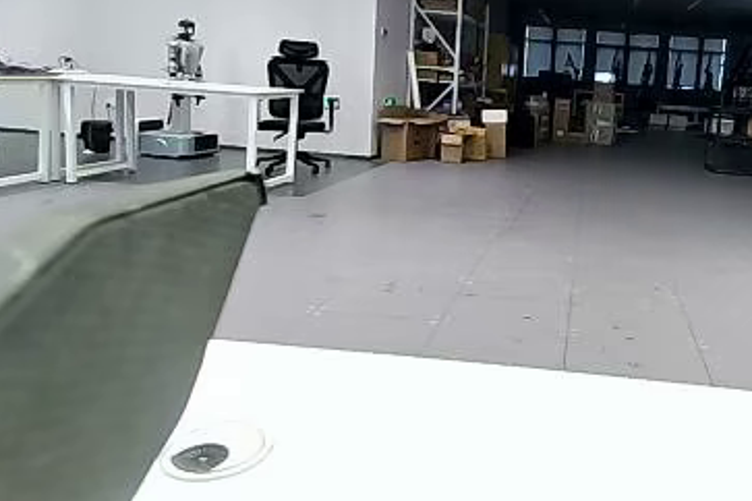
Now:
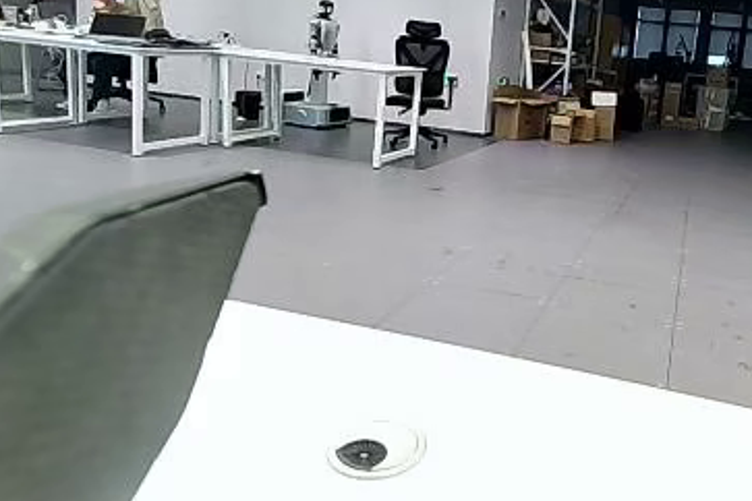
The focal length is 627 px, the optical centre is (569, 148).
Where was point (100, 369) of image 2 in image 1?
on the gripper
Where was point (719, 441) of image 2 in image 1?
[580, 408]
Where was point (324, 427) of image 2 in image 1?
hidden
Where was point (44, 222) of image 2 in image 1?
on the gripper
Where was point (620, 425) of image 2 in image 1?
[483, 404]
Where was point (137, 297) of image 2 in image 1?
on the gripper
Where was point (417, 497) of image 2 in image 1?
[263, 492]
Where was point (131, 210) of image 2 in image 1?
on the gripper
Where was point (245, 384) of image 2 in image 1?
hidden
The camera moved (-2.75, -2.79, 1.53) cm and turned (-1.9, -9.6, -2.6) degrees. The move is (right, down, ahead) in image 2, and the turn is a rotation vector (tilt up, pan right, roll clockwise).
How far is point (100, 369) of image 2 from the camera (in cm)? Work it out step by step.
Same point in image 1: it moves with the camera, so can't triangulate
Depth ≈ 6.1 cm
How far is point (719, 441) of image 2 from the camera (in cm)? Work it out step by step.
Same point in image 1: (580, 408)
Lens distortion: small
Without the rotation = (580, 408) rotated by (1.9, 9.6, 2.6) degrees = (674, 390)
Disparity in y = 390 - 441 = -51 px
Pixels from centre = 390 - 148 = 242 px
Depth = (focal length · move down - pixels from centre · move ahead) / disparity = (627 · (-2.79) - 242 · 1.53) / (-51) = (-1749.33 - 370.26) / (-51) = -2119.59 / (-51) = 41.6 cm
